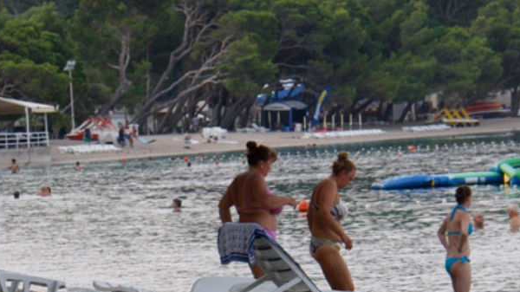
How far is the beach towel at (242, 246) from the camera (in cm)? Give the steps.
Opposite edges: (217, 235), (269, 235)
Real span ≈ 35.9 cm
Apparent span = 269 − 217 = 52 px
Focal length ≈ 2710 px
Distance = focal length × real span / apparent span = 2710 × 35.9 / 52 = 1870.9 cm
